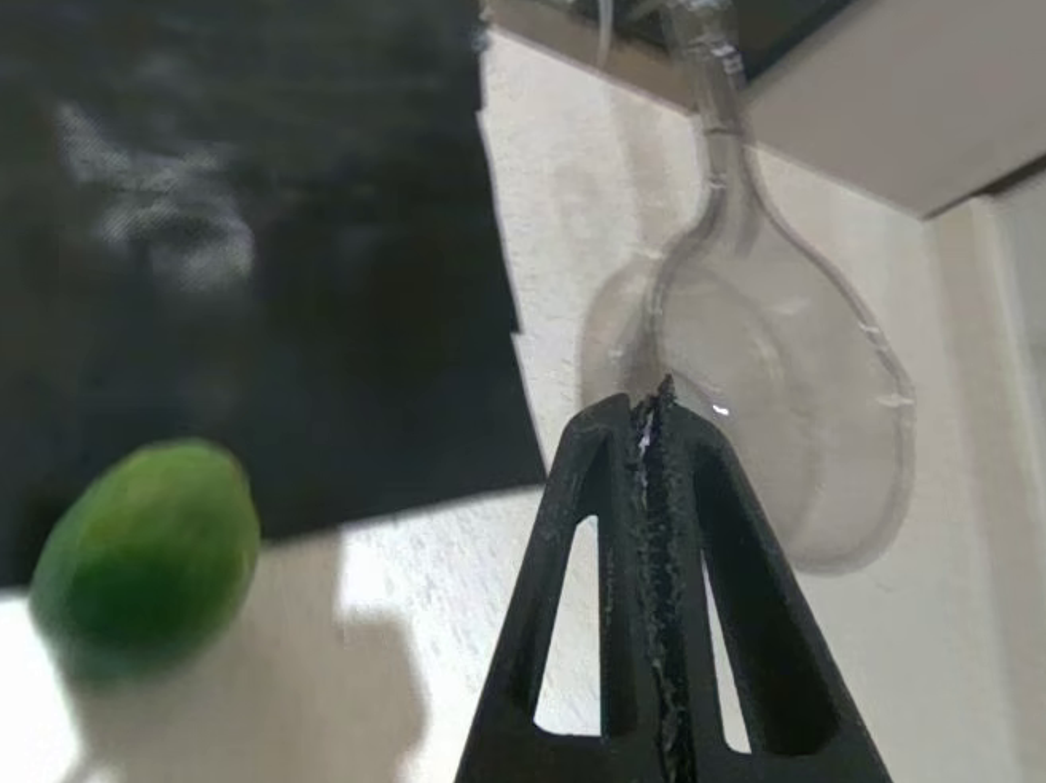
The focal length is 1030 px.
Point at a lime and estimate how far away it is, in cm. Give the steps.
Location: (148, 556)
Opposite edges: (38, 631), (253, 500)
Apparent size = sqrt((253 - 38)^2 + (631 - 500)^2) = 252 px
Physical size: about 7.8 cm
Distance from the camera = focal length * physical size / apparent size = 1030 * 7.8 / 252 = 31.9 cm
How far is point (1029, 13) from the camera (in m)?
0.761
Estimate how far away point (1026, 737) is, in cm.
65.9
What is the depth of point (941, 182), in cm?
80.1
